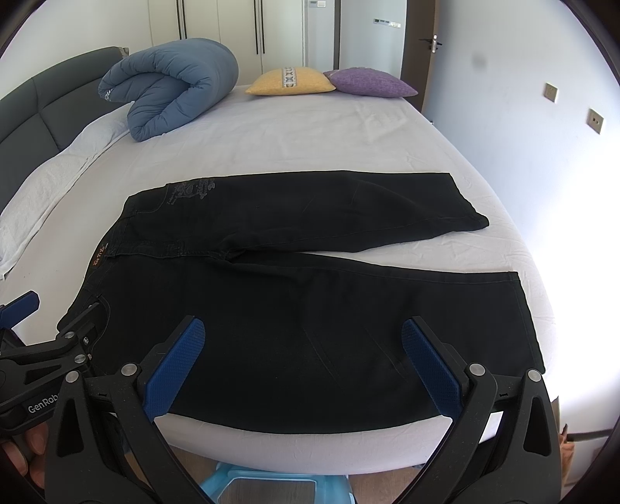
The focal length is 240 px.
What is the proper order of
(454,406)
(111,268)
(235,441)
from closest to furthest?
(454,406) < (235,441) < (111,268)

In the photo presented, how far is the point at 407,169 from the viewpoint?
54.8cm

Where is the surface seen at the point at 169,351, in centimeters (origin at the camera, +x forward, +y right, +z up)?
(8.0, -5.8, -3.8)

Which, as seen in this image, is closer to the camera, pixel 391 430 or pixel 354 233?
pixel 391 430

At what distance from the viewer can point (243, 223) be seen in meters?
0.419

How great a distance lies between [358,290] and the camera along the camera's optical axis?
1.111 ft

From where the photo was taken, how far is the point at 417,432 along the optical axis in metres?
0.225

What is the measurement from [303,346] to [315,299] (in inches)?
2.77

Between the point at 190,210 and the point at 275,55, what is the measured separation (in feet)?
6.348

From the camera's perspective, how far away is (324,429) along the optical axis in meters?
0.232

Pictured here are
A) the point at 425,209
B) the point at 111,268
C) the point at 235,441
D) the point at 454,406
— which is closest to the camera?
the point at 454,406

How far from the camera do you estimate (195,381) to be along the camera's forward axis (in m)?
0.252

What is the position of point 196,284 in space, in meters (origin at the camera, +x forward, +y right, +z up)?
(0.339, -0.182, -0.041)

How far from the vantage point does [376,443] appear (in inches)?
8.72

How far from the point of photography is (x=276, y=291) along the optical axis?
34.3 cm

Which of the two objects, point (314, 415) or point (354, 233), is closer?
point (314, 415)

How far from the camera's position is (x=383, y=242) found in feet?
1.286

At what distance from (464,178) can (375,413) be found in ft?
1.989

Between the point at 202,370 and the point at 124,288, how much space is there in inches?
8.00

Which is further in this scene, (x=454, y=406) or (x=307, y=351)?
(x=307, y=351)

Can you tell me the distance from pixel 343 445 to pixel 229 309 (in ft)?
0.783

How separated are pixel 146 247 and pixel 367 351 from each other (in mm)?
408

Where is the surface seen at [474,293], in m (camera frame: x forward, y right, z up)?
(0.335, 0.268, -0.060)
